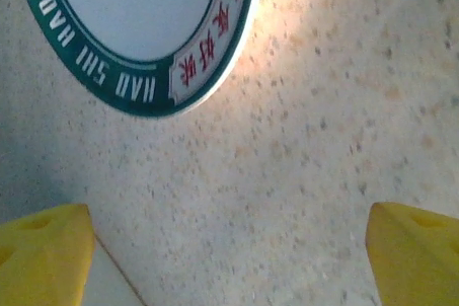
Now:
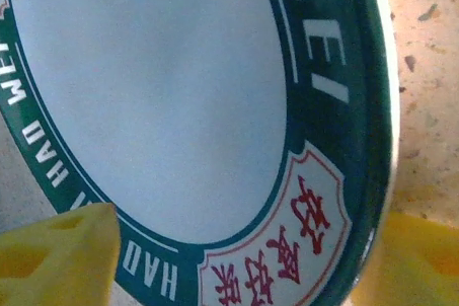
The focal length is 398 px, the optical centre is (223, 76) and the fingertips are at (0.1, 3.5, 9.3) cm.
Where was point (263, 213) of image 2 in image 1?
[210, 1]
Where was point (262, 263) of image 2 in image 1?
[209, 37]
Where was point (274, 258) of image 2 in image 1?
[216, 28]
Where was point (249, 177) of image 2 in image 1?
out of view
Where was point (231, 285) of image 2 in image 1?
[190, 67]
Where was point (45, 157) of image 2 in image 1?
[56, 24]
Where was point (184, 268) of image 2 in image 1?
[160, 76]
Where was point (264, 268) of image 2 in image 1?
[210, 39]
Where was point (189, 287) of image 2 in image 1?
[163, 86]
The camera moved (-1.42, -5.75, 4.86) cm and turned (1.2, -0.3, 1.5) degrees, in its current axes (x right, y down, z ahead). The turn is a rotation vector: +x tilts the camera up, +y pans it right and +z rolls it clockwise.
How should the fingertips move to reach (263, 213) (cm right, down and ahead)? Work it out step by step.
Same point in image 1: (210, 1)
Lens distortion: small
Without the rotation = (210, 1) rotated by (-1.2, 0.3, -1.5) degrees = (210, 10)
Parallax in y = 10 − 213 = -203 px
Pixels from centre = 10 − 76 = -66 px
Depth = (focal length × move down − pixels from centre × move ahead) ÷ parallax = (398 × (-5.75) − (-66) × 4.86) ÷ (-203) = (-2288.5 − (-320.76)) ÷ (-203) = -1967.74 ÷ (-203) = 9.7 cm
Right of the camera = (x − centre x) × depth ÷ focal length = (263 − 223) × 9.7 ÷ 398 = 1.0 cm
Down from the camera = (y − centre y) × depth ÷ focal length = (213 − 76) × 9.7 ÷ 398 = 3.3 cm
Offset = (right, down, depth) − fingertips = (1.0, 3.3, 9.7) − (0.1, 3.5, 9.3) = (0.9, -0.2, 0.4) cm
Between the fingers? yes
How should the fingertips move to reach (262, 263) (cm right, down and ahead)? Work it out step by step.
Same point in image 1: (209, 37)
Lens distortion: small
Without the rotation = (209, 37) rotated by (-1.2, 0.3, -1.5) degrees = (210, 46)
Parallax in y = 46 − 263 = -217 px
Pixels from centre = 46 − 76 = -30 px
Depth = (focal length × move down − pixels from centre × move ahead) ÷ parallax = (398 × (-5.75) − (-30) × 4.86) ÷ (-217) = (-2288.5 − (-145.8)) ÷ (-217) = -2142.7 ÷ (-217) = 9.9 cm
Right of the camera = (x − centre x) × depth ÷ focal length = (262 − 223) × 9.9 ÷ 398 = 1.0 cm
Down from the camera = (y − centre y) × depth ÷ focal length = (263 − 76) × 9.9 ÷ 398 = 4.7 cm
Offset = (right, down, depth) − fingertips = (1.0, 4.7, 9.9) − (0.1, 3.5, 9.3) = (0.9, 1.2, 0.6) cm
Between the fingers? maybe
